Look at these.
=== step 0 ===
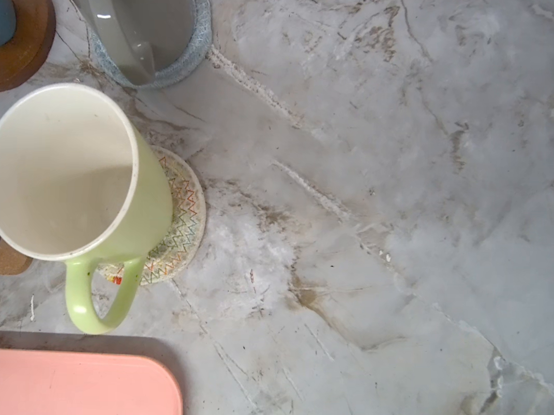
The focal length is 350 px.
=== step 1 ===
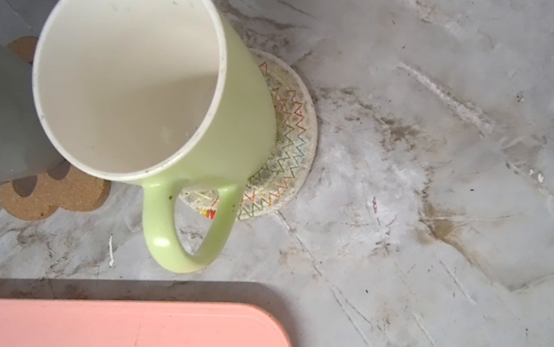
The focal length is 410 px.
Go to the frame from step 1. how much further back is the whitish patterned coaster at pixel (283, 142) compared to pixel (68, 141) 3 inches
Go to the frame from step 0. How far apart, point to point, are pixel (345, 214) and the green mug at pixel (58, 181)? 8 inches
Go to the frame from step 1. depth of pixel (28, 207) 12 inches
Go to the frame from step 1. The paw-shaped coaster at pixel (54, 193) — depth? 12 inches
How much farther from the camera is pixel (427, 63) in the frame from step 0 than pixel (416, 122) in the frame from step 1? 2 inches
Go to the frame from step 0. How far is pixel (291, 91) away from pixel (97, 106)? 6 inches
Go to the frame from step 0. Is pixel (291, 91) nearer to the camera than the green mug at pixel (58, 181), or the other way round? the green mug at pixel (58, 181)
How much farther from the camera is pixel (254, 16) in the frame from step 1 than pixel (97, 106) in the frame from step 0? 4 inches
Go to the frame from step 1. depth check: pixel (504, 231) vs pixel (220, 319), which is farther pixel (220, 319)
